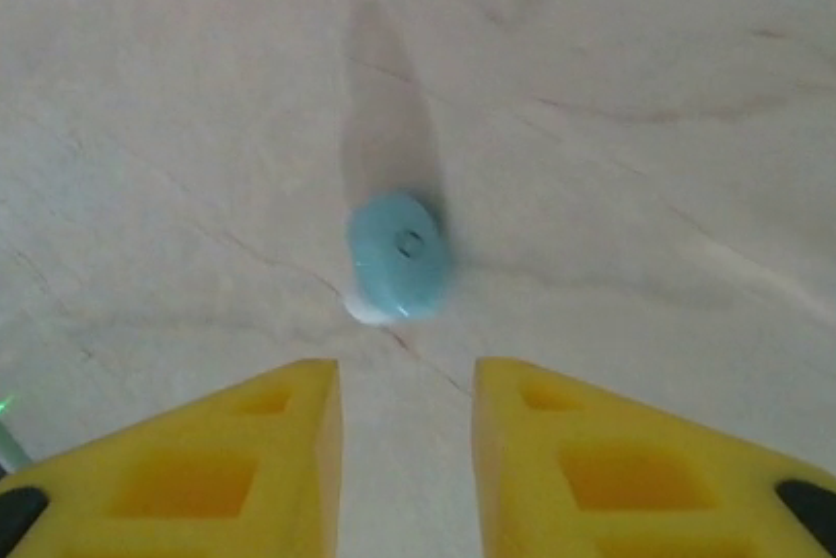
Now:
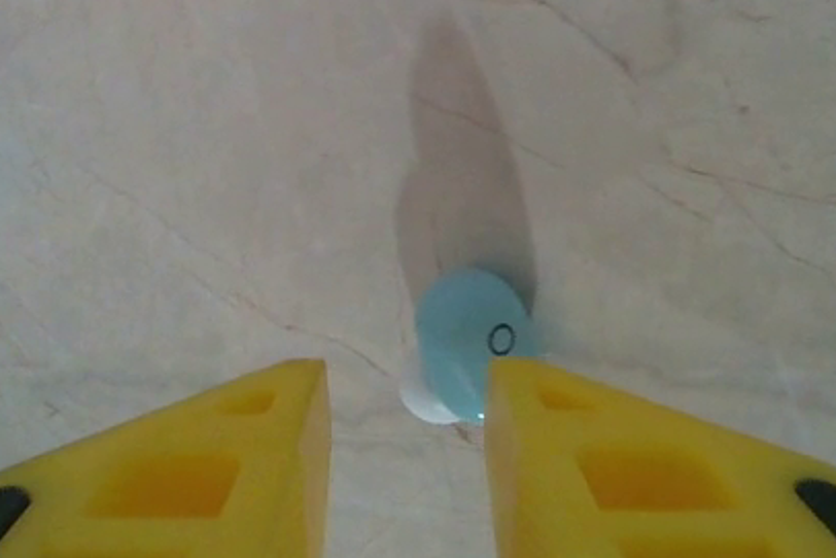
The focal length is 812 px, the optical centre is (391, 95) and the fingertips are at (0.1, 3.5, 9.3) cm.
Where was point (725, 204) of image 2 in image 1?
[572, 127]
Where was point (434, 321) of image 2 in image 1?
[370, 241]
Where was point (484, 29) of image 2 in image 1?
out of view
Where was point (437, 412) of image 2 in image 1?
[370, 314]
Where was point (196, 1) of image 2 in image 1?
out of view
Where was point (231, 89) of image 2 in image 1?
[217, 61]
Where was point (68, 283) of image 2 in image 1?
[98, 238]
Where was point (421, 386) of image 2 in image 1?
[357, 292]
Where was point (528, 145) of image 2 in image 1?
[431, 89]
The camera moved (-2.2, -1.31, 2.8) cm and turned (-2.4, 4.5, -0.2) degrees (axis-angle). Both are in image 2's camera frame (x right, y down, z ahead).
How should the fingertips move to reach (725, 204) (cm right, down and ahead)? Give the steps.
In image 1: (572, 127)
Lens distortion: small
With the camera's turn undone = (572, 127) rotated by (2.4, -4.5, 0.2) degrees = (506, 93)
Parallax in x = 506 - 725 = -219 px
Pixels from centre = 506 - 391 = 115 px
Depth = (focal length * move right - pixels from centre * move ahead) / parallax = (812 * (-2.2) - 115 * 2.8) / (-219) = (-1786.4 - 322) / (-219) = -2108.4 / (-219) = 9.6 cm
Right of the camera = (x - centre x) * depth / focal length = (725 - 391) * 9.6 / 812 = 3.9 cm
Down from the camera = (y - centre y) * depth / focal length = (204 - 95) * 9.6 / 812 = 1.3 cm
From the fingertips = (right, down, depth) - fingertips = (3.9, 1.3, 9.6) - (0.1, 3.5, 9.3) = (3.8, -2.2, 0.3) cm
Would the fingertips close on that exact spot? maybe
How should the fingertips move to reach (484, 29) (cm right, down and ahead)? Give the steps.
In image 1: out of view, so can't triangulate
Depth ~ 10.5 cm
Right of the camera = (x - centre x) * depth / focal length = (484 - 391) * 10.5 / 812 = 1.2 cm
Down from the camera = (y - centre y) * depth / focal length = (29 - 95) * 10.5 / 812 = -0.9 cm
From the fingertips = (right, down, depth) - fingertips = (1.2, -0.9, 10.5) - (0.1, 3.5, 9.3) = (1.1, -4.4, 1.2) cm
Would the fingertips close on that exact spot? no
